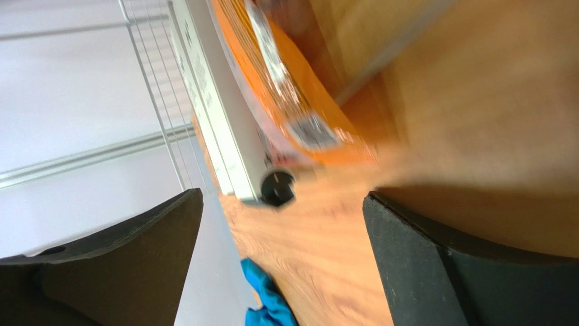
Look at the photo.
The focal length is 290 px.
**How far is the spot at x=495, y=255 from where the picture was taken (mm)? Tell me briefly.**
Its depth is about 66 mm.

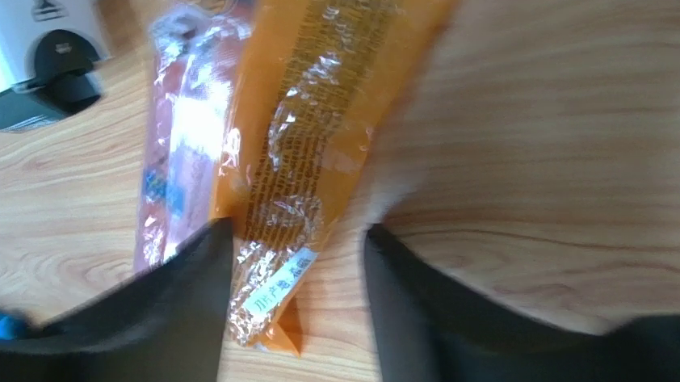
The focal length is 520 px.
**How far is the spot at x=71, y=157 from where the picture was taken (mm)? Tell me briefly.**
Its depth is about 240 mm.

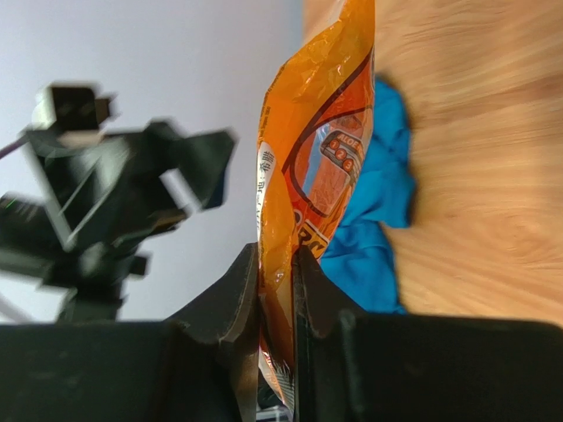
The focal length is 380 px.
**How far is the spot at x=344, y=183 from where the picture was taken (mm)? Tell me briefly.**
Its depth is about 142 mm.

